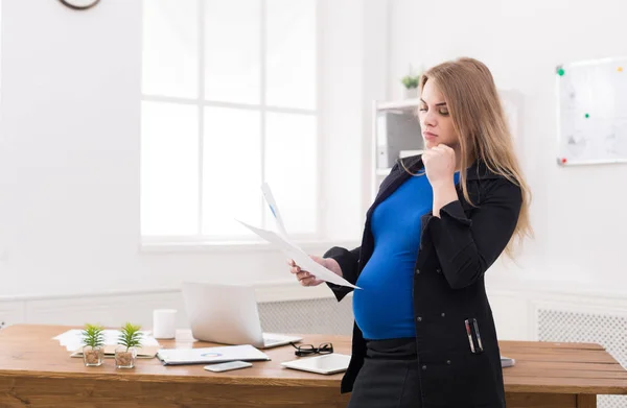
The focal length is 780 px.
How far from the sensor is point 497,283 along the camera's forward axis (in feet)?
13.9

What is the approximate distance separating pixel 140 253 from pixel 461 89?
2526 millimetres

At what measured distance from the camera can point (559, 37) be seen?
400 cm

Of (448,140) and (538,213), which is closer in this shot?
(448,140)

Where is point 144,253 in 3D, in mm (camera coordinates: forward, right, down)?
(3941, -851, 248)

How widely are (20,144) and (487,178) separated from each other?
8.28 ft

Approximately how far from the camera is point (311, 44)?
483 centimetres

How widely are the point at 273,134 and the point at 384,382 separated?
120 inches

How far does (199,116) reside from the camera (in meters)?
4.39

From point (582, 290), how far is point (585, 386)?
179cm

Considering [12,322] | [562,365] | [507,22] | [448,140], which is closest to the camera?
[448,140]

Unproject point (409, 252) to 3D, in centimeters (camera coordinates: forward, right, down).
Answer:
(179, 22, 11)

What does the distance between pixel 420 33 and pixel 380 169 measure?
900mm

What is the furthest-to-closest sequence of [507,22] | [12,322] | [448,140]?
1. [507,22]
2. [12,322]
3. [448,140]

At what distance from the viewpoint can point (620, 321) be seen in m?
3.72

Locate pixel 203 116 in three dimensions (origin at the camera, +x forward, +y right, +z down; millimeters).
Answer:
(4406, -621, -495)

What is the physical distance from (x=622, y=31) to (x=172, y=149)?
2381mm

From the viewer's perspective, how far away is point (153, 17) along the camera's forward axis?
4250mm

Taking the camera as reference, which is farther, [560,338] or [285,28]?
[285,28]

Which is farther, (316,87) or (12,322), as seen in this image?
(316,87)

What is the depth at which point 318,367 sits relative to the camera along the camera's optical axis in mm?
2342

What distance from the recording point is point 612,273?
3795 millimetres

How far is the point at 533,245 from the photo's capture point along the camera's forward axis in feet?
13.4
